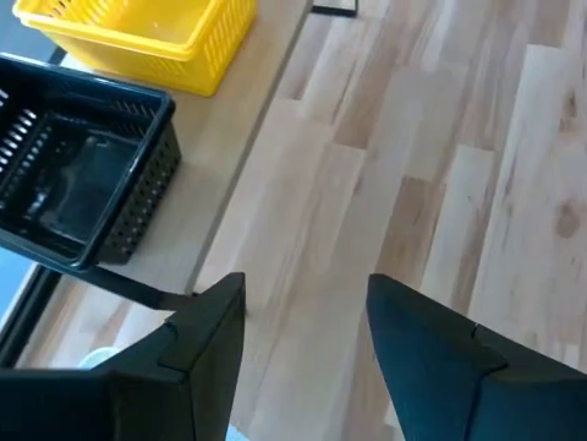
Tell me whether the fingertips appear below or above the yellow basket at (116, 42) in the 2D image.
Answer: In the 2D image, the fingertips are below the yellow basket at (116, 42).
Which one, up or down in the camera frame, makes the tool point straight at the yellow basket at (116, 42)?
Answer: Direction: up.
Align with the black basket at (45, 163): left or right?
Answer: Hmm, left.
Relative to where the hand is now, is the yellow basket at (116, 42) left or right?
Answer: Easy: left.
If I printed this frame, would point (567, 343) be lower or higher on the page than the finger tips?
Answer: In the frame, point (567, 343) appears lower than the finger tips.
